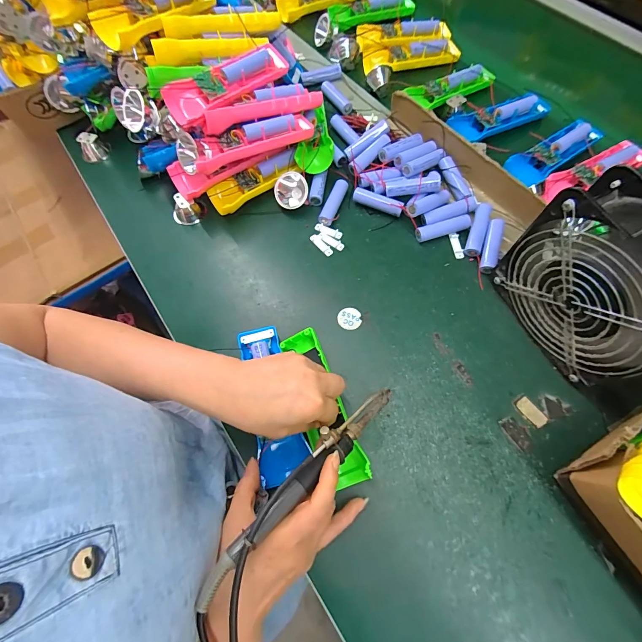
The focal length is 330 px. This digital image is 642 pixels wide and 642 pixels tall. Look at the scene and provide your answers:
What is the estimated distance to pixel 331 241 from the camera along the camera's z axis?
420 millimetres

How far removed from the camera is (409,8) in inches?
23.53

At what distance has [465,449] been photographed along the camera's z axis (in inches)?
12.65

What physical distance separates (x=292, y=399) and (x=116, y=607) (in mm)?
148

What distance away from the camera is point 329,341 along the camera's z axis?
37.6 cm

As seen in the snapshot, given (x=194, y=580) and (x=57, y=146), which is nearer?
(x=194, y=580)

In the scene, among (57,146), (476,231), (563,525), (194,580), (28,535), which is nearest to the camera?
(28,535)

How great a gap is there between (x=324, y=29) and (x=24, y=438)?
71.8cm

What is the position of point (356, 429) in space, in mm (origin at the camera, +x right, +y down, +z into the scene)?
(30, 93, 283)

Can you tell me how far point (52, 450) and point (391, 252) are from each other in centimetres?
36.5

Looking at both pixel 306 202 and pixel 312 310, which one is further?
pixel 306 202

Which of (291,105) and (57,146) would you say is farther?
(57,146)

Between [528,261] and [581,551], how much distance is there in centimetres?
25.9

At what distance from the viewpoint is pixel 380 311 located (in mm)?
380

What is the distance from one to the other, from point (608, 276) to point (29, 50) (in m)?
0.752

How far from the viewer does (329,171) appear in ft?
1.482

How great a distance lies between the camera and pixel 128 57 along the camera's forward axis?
404 mm

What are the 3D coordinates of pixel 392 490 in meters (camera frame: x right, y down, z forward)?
(0.068, 0.159, 0.311)

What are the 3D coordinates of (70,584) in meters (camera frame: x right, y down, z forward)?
(-0.123, 0.129, 0.162)

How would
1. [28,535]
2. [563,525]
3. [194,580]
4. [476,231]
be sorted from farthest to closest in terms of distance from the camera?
[476,231] → [563,525] → [194,580] → [28,535]

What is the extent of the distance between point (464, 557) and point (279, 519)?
6.98 inches

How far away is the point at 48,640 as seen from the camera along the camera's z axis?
0.149 metres

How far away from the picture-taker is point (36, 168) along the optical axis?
0.768 metres
